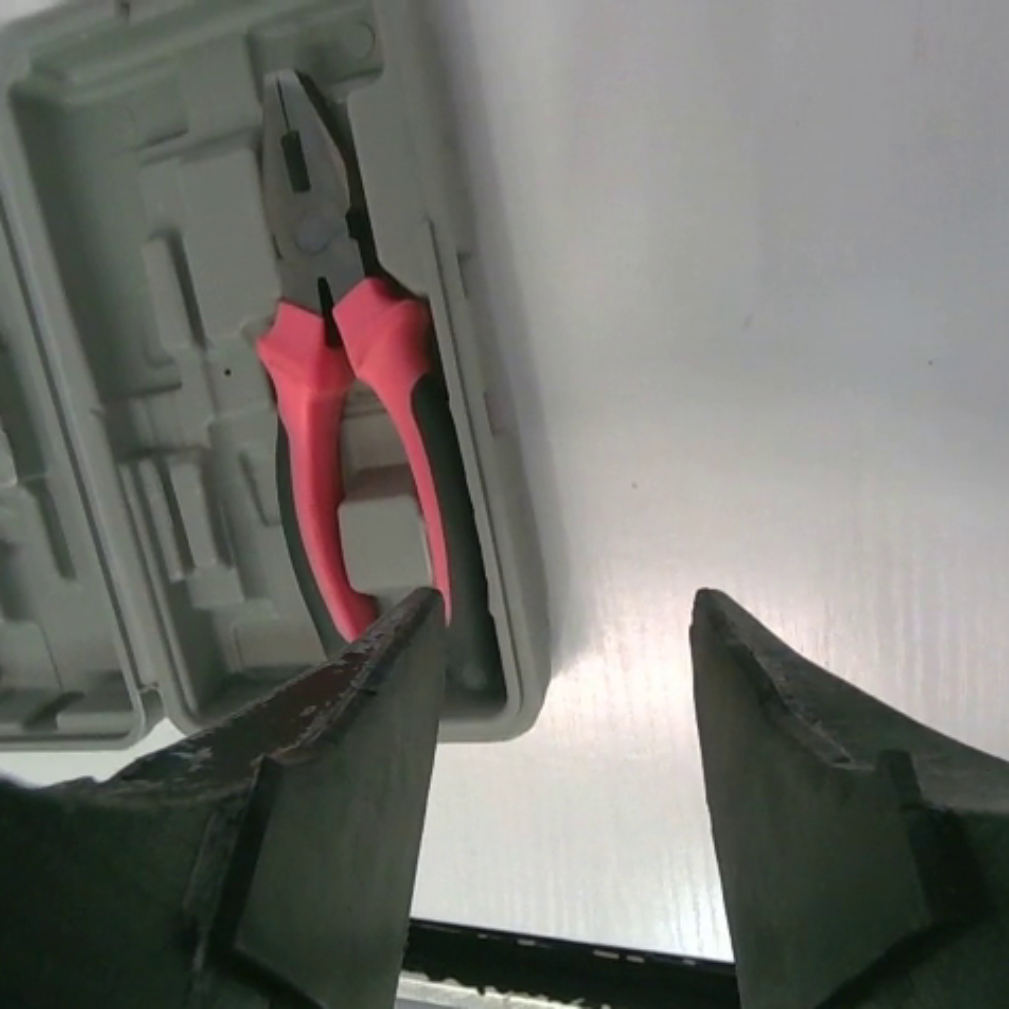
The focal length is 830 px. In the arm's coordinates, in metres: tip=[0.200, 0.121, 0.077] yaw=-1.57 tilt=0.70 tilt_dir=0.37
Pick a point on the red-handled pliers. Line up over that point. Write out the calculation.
Red-handled pliers: pixel (342, 329)
Where the gripper would land: (646, 507)
Offset right in the picture: about -0.073 m
Offset up in the picture: about 0.045 m
Picture right, in the arm's axes = (cos(yaw), sin(yaw)) = (cos(-1.57), sin(-1.57)) = (0.001, -1.000)
Picture up, in the arm's axes = (-sin(yaw), cos(yaw)) = (1.000, 0.001)
Move = offset right * picture right + offset up * picture up = -0.073 * (0.001, -1.000) + 0.045 * (1.000, 0.001) = (0.045, 0.073) m
Goal = tip + move = (0.200, 0.121) + (0.045, 0.073) = (0.245, 0.194) m
Distance to move = sqrt(0.045^2 + 0.073^2) = 0.086 m
Lined up before moving (within 0.02 m)? 0.086 >= 0.02, so no
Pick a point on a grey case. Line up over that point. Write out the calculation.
Grey case: pixel (96, 581)
Where the gripper would land: (646, 507)
Offset right in the picture: about -0.177 m
Offset up in the picture: about -0.036 m
Picture right, in the arm's axes = (cos(yaw), sin(yaw)) = (cos(-1.57), sin(-1.57)) = (0.001, -1.000)
Picture up, in the arm's axes = (-sin(yaw), cos(yaw)) = (1.000, 0.001)
Move = offset right * picture right + offset up * picture up = -0.177 * (0.001, -1.000) + (-0.036) * (1.000, 0.001) = (-0.036, 0.177) m
Goal = tip + move = (0.200, 0.121) + (-0.036, 0.177) = (0.164, 0.298) m
Distance to move = sqrt((-0.036)^2 + 0.177^2) = 0.181 m
Lined up before moving (within 0.02 m)? 0.181 >= 0.02, so no
